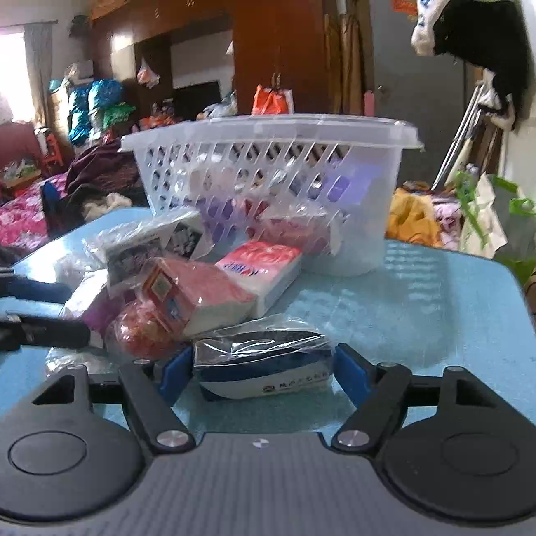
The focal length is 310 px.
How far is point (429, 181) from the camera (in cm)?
220.5
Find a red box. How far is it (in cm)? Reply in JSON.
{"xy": [191, 297], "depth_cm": 15.5}
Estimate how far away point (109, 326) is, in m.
0.18
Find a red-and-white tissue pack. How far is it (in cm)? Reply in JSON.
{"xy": [265, 268], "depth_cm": 22.7}
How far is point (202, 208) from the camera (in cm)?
28.4
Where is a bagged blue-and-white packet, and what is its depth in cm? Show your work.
Pixel: (265, 367)
Edge pixels: (193, 369), (331, 347)
Size in pixels = √((331 - 193)² + (369 - 347)²) = 140 px
Real size ≈ 5.7 cm
Distance = focal length · real size / size in pixels = 310 · 5.7 / 140 = 12.6 cm
